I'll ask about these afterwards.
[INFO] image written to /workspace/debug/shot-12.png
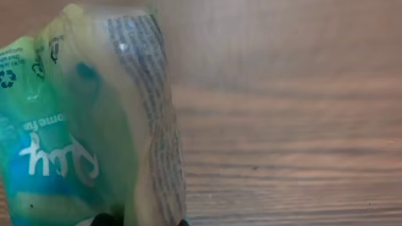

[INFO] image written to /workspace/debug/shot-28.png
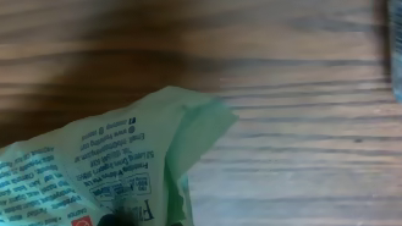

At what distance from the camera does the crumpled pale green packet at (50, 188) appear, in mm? It's roughly 98 millimeters from the lens.
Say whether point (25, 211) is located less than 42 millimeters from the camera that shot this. no
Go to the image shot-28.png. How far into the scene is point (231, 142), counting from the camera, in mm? Estimated at 162 millimeters.
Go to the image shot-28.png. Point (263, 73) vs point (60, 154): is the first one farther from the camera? yes
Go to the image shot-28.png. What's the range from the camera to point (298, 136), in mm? The depth is 160 millimeters.
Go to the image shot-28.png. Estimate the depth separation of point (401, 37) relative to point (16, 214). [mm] That's about 27 millimeters.
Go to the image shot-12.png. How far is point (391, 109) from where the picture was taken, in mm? 228 millimeters from the camera.
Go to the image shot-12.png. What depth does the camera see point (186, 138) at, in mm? It's about 218 millimeters away.
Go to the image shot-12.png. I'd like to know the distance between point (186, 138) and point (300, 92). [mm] Straight line: 66 millimeters.
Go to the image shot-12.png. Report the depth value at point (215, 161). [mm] Somewhere near 222 millimeters.
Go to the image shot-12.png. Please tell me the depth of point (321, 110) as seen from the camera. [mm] It's about 224 millimeters away.
